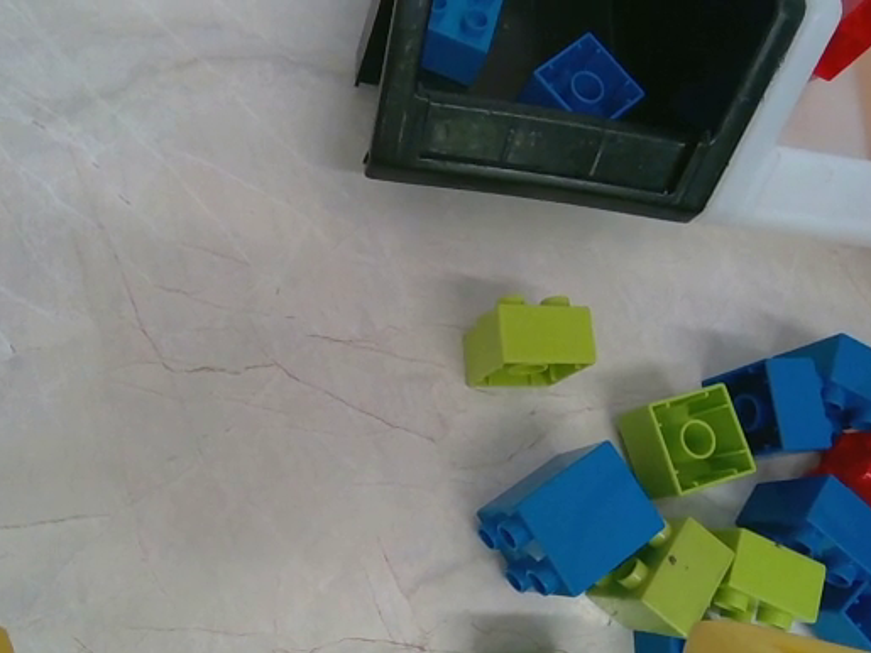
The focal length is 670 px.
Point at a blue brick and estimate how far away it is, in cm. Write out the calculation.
Location: (816, 516)
Edge pixels: (805, 553), (846, 488)
Apparent size = √((846 − 805)² + (553 − 488)²) = 77 px
Actual size ≈ 2.6 cm
Depth = focal length × actual size ÷ apparent size = 670 × 2.6 ÷ 77 = 22.6 cm
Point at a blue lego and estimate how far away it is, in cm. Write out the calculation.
Location: (579, 515)
Edge pixels: (506, 566), (635, 479)
Apparent size = √((635 − 506)² + (566 − 479)²) = 156 px
Actual size ≈ 4.9 cm
Depth = focal length × actual size ÷ apparent size = 670 × 4.9 ÷ 156 = 21.0 cm
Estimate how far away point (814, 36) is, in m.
0.197
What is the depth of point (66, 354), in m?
0.210
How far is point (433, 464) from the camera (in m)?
0.224
